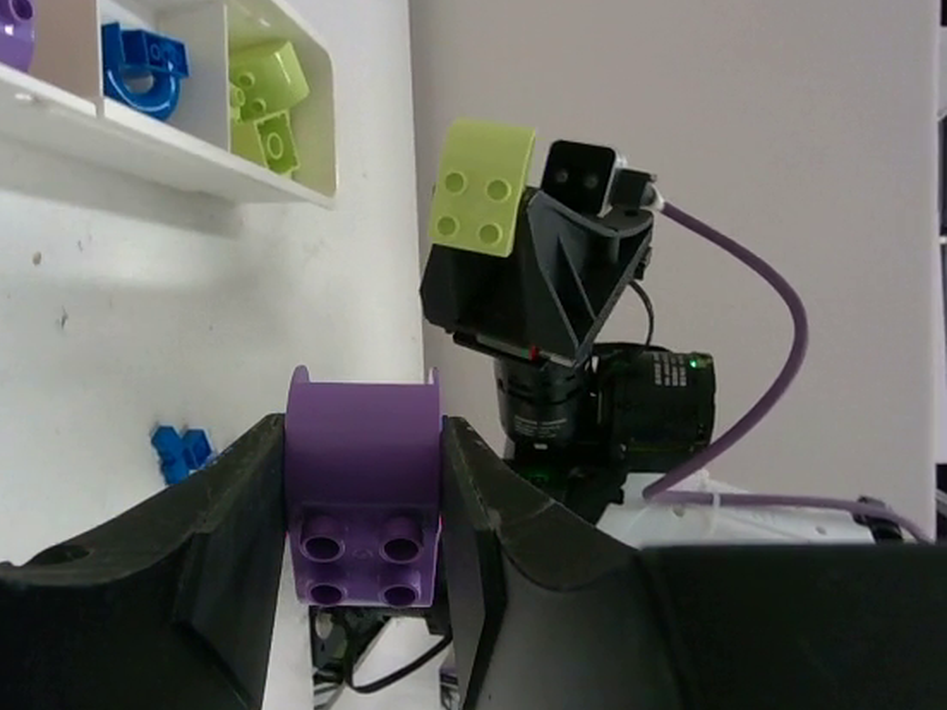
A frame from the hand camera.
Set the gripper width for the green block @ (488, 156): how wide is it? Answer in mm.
around 33 millimeters
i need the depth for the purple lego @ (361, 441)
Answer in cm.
around 13.6 centimeters
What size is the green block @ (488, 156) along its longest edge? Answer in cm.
around 4.7 centimeters
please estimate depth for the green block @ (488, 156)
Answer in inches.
around 9.9 inches
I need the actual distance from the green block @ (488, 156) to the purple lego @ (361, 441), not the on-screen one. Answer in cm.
around 15.3 centimeters
